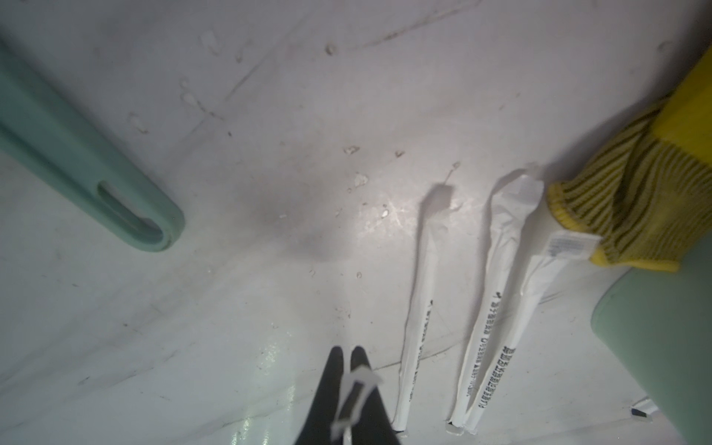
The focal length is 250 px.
(1) Report the depth value at the surface at (360, 342). No need to be exact.
Solution: Roughly 0.15m.
(2) Which is farther from the spot the photo was taken from, the surface at (448, 339) or the surface at (267, 247)?
Solution: The surface at (448, 339).
(3) closest to cam between the teal handle near (77, 154) and the surface at (179, 334)?
Solution: The teal handle near (77, 154).
(4) What's the as-the-crow-flies distance from the teal handle near (77, 154) to the surface at (422, 151)? No need to be exact.
Solution: Roughly 0.10m.
(5) Depth reading at the surface at (602, 353)? No need to be exact.
Solution: Roughly 0.16m.
(6) the camera and the surface at (422, 151) less than 0.045m apart?
Solution: No.
(7) I want to know how far the surface at (282, 32) is from the camera. No need to be exact.
Solution: Roughly 0.06m.
(8) Checking: how far is the surface at (448, 339) from the surface at (282, 32)? No need to be exact.
Solution: Roughly 0.16m.
